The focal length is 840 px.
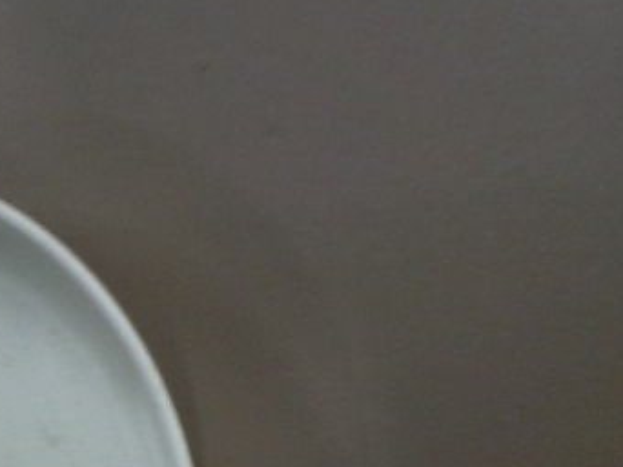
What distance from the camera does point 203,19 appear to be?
231mm

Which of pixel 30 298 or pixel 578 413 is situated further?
pixel 30 298

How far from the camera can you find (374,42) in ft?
0.72

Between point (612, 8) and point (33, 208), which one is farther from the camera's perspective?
point (33, 208)

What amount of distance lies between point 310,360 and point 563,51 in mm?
103

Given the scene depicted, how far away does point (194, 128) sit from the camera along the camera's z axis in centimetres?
23.2

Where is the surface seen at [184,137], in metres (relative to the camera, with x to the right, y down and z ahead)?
(-0.035, -0.027, 0.233)

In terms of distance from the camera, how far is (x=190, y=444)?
23.5 cm

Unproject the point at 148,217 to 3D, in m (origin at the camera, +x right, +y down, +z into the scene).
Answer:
(-0.046, -0.004, 0.236)

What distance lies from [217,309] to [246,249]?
18mm

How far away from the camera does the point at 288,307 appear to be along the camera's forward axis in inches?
8.99

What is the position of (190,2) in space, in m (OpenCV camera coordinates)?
(-0.034, -0.065, 0.231)

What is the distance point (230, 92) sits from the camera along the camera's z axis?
0.23 meters

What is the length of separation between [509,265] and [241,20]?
0.10m

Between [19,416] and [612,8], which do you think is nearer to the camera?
[612,8]

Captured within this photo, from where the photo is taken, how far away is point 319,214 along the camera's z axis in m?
0.23

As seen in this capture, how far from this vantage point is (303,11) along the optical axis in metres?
0.23

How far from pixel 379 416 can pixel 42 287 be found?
0.10 meters

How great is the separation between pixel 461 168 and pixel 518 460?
7.4 centimetres

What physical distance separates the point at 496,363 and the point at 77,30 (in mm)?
148

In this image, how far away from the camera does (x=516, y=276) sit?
0.22m
